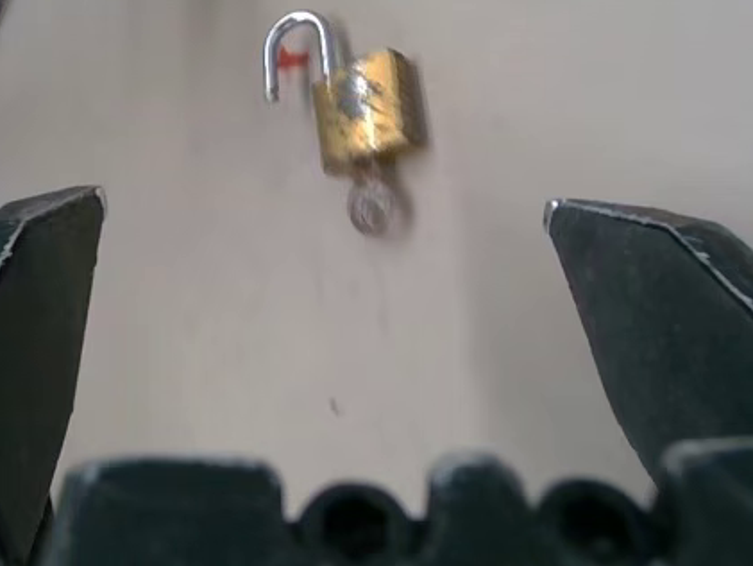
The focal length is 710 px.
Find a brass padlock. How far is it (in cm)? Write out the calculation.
Position in the image: (365, 99)
Edge pixels: (318, 134), (412, 68)
Size in the image = sqrt((412 - 318)^2 + (134 - 68)^2) = 115 px
Actual size: about 2.6 cm
Distance from the camera = focal length * actual size / size in the image = 710 * 2.6 / 115 = 16.1 cm
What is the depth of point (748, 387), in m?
0.065
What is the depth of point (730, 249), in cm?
7.2
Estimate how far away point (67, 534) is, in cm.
4.7
